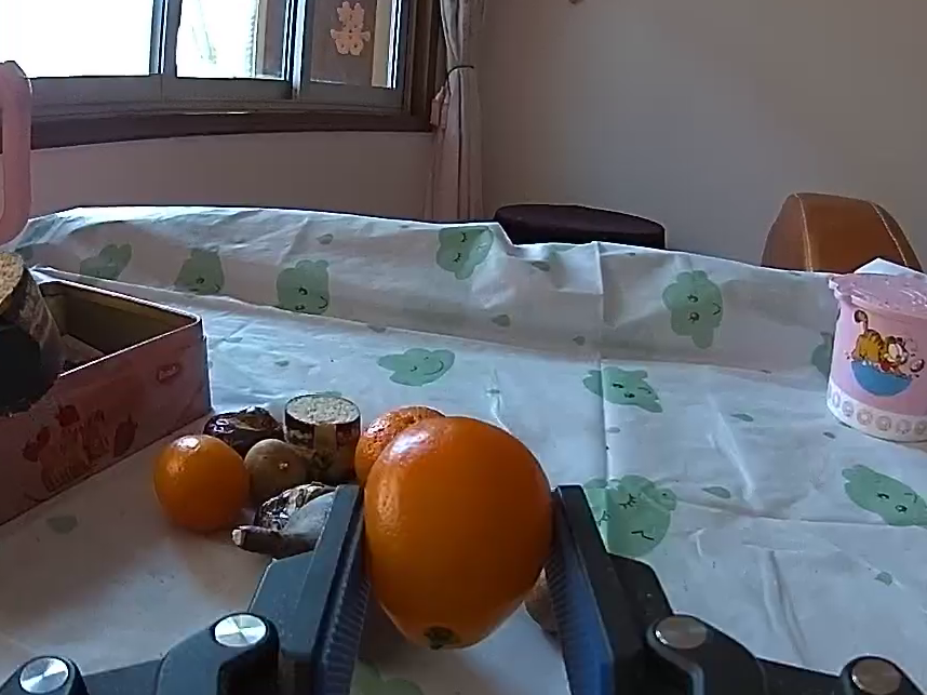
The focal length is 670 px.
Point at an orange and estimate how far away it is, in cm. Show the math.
Position in the image: (459, 507)
Opposite edges: (365, 532), (550, 532)
Apparent size = 550 - 365 = 185 px
True size ≈ 2.9 cm
Distance from the camera = focal length * true size / apparent size = 670 * 2.9 / 185 = 10.5 cm
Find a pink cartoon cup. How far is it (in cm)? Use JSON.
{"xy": [904, 326], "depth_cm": 31.3}
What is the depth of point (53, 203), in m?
1.220
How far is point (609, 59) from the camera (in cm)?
238.2
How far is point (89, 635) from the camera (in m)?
0.167
